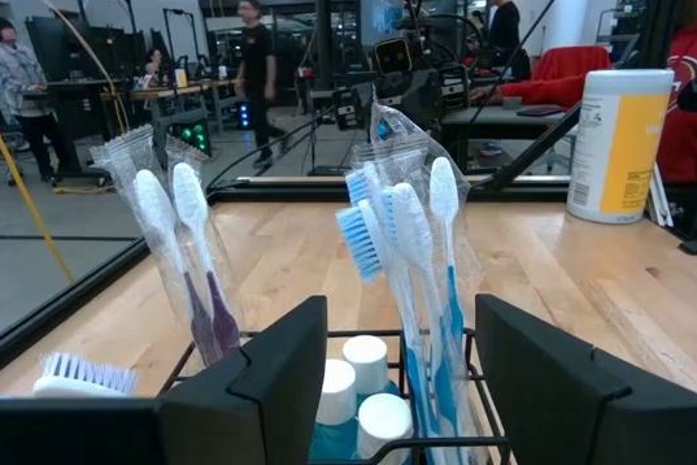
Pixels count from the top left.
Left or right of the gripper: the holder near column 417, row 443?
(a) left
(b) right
b
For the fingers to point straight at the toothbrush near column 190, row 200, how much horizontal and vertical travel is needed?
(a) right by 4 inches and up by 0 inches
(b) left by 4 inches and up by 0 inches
b
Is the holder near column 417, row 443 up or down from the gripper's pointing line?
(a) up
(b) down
b
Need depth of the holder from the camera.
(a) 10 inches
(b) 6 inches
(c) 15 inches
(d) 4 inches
b
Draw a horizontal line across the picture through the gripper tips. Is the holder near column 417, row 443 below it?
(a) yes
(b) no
a
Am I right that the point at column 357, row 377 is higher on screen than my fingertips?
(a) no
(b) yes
a
